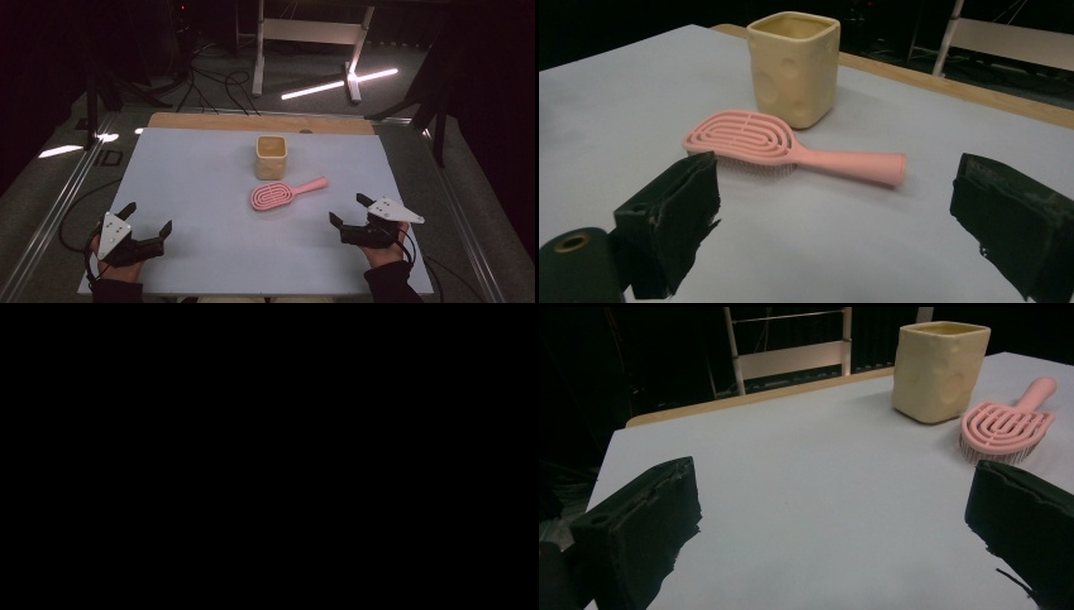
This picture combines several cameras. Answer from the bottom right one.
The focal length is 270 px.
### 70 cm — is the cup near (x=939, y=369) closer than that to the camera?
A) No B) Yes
B) Yes

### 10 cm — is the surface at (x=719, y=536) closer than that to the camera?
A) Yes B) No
B) No

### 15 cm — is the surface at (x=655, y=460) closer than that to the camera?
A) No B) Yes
A) No

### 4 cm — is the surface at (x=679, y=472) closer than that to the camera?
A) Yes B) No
B) No

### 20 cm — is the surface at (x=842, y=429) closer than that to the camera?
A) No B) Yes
A) No

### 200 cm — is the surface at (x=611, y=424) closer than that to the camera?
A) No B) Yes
B) Yes

